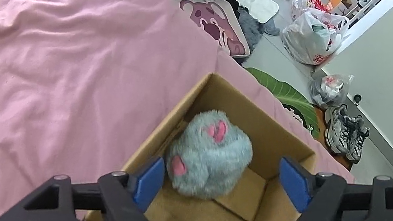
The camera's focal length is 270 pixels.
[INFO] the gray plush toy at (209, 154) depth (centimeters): 25
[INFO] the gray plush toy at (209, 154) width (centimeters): 8
